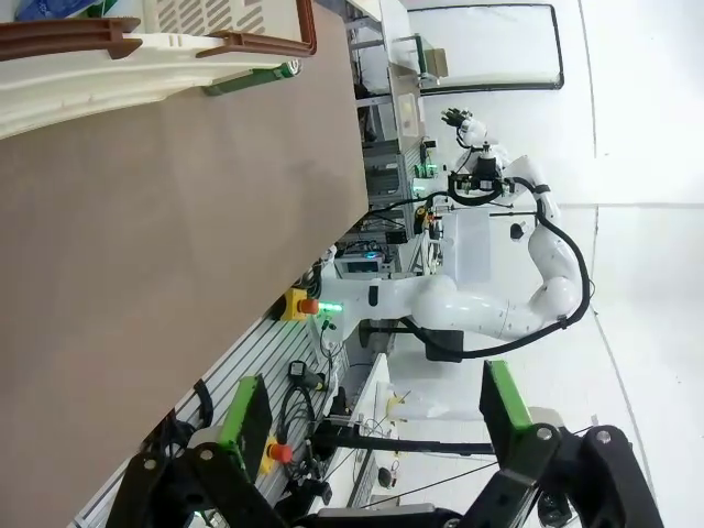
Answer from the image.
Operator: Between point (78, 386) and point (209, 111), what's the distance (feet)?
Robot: roughly 1.3 feet
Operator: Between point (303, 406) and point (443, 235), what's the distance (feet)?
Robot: roughly 8.5 feet
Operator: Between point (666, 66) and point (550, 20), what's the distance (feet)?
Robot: roughly 4.3 feet
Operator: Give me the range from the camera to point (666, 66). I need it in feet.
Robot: 8.9 feet or so.
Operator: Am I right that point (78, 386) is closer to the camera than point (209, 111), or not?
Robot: yes
